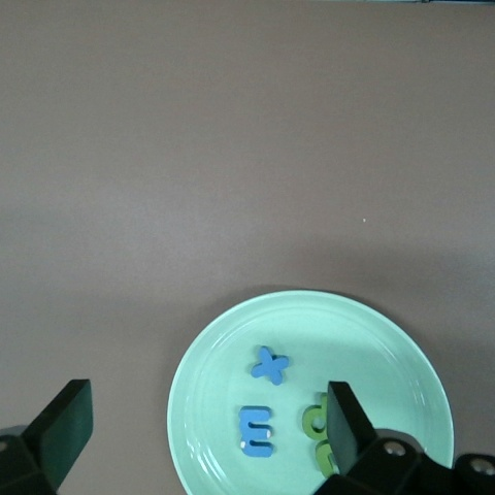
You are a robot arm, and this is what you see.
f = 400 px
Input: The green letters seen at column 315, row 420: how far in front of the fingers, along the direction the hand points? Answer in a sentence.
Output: In the pointing direction, the distance still to close between the jaws and the green letters seen at column 315, row 420 is 131 millimetres.
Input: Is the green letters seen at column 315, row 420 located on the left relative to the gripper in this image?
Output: No.
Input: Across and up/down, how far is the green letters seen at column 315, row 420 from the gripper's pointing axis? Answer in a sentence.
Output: In the gripper's own frame, pointing the fingers straight at the green letters seen at column 315, row 420 calls for a shift of 71 millimetres to the right and 77 millimetres down.
